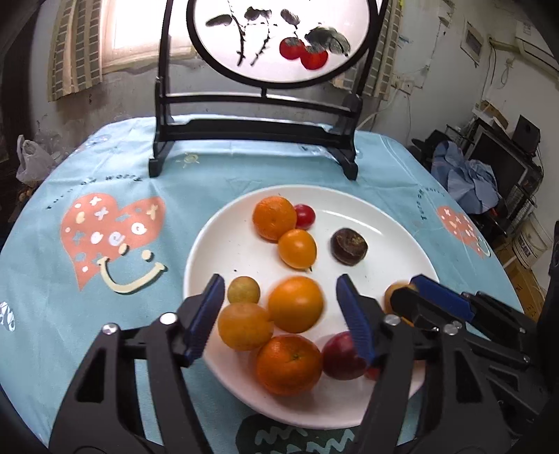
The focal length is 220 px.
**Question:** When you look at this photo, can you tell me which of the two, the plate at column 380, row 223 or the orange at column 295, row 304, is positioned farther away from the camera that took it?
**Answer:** plate

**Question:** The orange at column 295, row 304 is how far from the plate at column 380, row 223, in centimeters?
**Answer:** 17.5

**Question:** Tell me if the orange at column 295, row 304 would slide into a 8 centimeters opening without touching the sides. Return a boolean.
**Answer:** True

